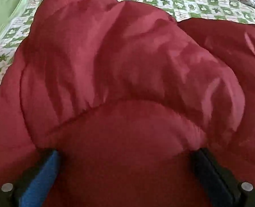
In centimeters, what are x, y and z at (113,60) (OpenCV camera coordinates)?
(-1.0, -3.0, 11.9)

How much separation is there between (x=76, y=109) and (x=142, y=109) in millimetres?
43

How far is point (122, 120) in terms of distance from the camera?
10.6 centimetres

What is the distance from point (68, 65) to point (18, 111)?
0.162ft

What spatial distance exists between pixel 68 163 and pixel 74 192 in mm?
19

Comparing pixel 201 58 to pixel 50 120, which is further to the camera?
pixel 201 58

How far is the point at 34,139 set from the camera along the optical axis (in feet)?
0.346

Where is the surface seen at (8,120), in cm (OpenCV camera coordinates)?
(-8.4, 1.2, 10.2)

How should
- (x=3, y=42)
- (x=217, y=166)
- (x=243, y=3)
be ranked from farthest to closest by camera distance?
(x=243, y=3) > (x=3, y=42) > (x=217, y=166)

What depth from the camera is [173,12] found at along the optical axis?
1.244 feet

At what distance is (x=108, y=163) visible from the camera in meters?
0.097

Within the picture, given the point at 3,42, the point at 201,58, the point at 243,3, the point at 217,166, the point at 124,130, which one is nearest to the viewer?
the point at 217,166

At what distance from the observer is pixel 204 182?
8.7 cm

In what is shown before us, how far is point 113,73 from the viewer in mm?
117

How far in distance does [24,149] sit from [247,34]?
238 mm

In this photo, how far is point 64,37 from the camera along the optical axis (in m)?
0.114

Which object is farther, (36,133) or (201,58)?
(201,58)

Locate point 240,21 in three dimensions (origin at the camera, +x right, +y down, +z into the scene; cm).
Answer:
(32.4, -23.3, 38.6)

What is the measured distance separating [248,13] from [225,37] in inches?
16.86

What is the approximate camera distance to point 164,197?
0.087 metres

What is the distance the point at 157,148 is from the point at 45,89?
8.4 centimetres

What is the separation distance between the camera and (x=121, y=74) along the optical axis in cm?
11.7

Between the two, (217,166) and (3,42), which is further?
(3,42)
